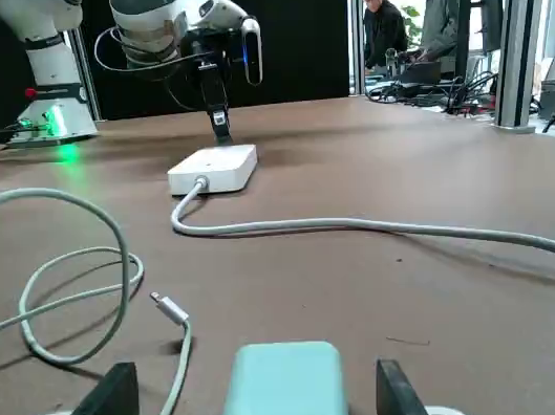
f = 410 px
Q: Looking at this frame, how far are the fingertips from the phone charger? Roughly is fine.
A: about 26 mm
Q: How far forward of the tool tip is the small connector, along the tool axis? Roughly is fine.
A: about 56 mm
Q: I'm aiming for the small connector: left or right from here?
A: left
